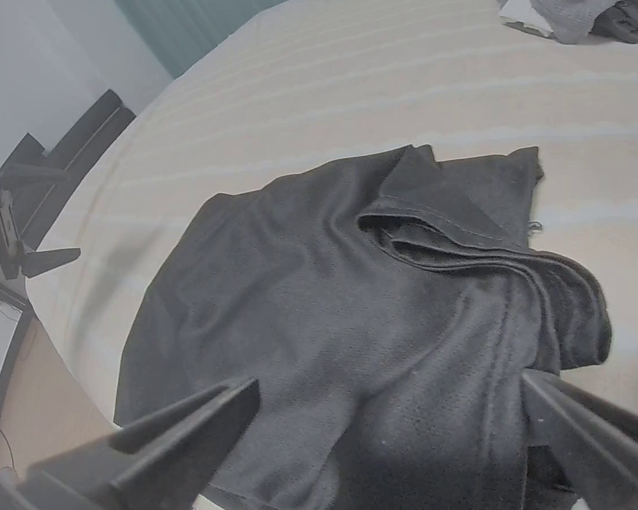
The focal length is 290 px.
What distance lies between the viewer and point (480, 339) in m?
0.114

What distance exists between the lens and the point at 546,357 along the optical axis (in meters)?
0.096

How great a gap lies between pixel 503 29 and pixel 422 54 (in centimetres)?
11.2

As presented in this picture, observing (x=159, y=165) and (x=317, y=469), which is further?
(x=159, y=165)

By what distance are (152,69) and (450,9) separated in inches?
99.47

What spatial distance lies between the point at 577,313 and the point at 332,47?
0.504 meters

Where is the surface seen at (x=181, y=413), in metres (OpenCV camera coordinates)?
(-0.036, 0.040, 0.069)

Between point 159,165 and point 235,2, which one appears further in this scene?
point 235,2

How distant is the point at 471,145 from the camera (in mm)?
190

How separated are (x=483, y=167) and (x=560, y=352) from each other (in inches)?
4.74

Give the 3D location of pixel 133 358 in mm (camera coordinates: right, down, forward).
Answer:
(-155, 85, 226)

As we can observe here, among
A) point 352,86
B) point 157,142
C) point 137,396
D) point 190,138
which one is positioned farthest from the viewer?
point 157,142

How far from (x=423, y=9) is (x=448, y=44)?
190mm

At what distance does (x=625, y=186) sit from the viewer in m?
0.117

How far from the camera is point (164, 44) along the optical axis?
1.861m

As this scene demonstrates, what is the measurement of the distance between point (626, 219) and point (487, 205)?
8.7 centimetres

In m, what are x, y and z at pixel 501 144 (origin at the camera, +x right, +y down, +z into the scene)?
(0.129, -0.080, 0.177)

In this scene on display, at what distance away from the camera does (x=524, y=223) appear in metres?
0.136

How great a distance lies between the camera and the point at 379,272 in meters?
0.159

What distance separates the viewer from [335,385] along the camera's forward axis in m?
0.141

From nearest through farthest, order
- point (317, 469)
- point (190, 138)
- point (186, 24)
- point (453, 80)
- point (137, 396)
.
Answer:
point (317, 469) < point (137, 396) < point (453, 80) < point (190, 138) < point (186, 24)

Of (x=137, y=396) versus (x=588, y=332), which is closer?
(x=588, y=332)

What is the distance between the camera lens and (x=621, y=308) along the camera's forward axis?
96mm
